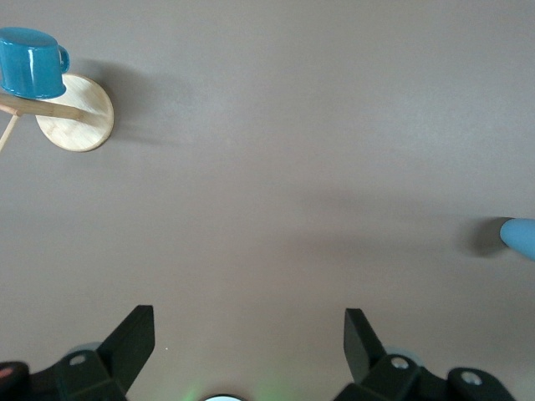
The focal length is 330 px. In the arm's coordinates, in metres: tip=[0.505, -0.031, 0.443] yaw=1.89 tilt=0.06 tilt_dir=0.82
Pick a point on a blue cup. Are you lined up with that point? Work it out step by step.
Blue cup: pixel (34, 62)
Where the gripper would land: (257, 203)
Offset right in the image ≈ -0.277 m
Offset up in the image ≈ 0.211 m
Image right, in the arm's axes = (cos(yaw), sin(yaw)) = (cos(1.89), sin(1.89)) = (-0.314, 0.949)
Image up, in the arm's axes = (-sin(yaw), cos(yaw)) = (-0.949, -0.314)
Move = offset right * image right + offset up * image up = -0.277 * (-0.314, 0.949) + 0.211 * (-0.949, -0.314) = (-0.113, -0.329) m
Goal = tip + move = (0.505, -0.031) + (-0.113, -0.329) = (0.392, -0.360) m
Length of the move = sqrt((-0.113)^2 + (-0.329)^2) = 0.348 m
Lined up (within 0.02 m)? 0.348 >= 0.02, so no
